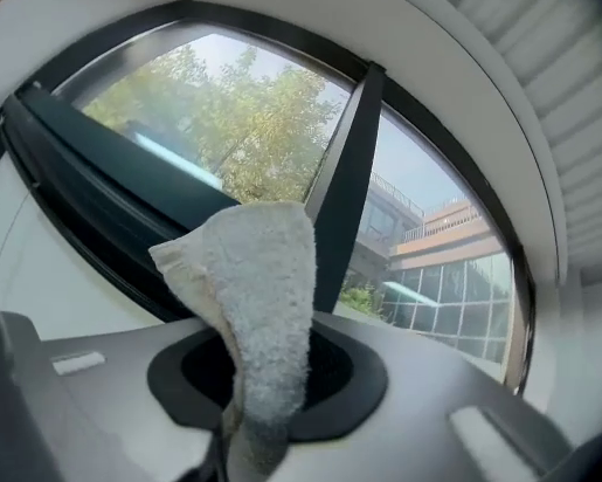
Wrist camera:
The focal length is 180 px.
How far is point <281, 334> from where the picture was taken, in centimeters?
about 7.7 cm

Could you work out the distance between point <254, 331> and the cloth at <258, 314>, in centimeters?
about 0.9 cm

What's the distance to point <158, 336> from the camera position, in centimeters?
about 5.8 cm

Judging from the image, how far is point <158, 336> from point <255, 367>, in centimeters?
about 4.7 cm

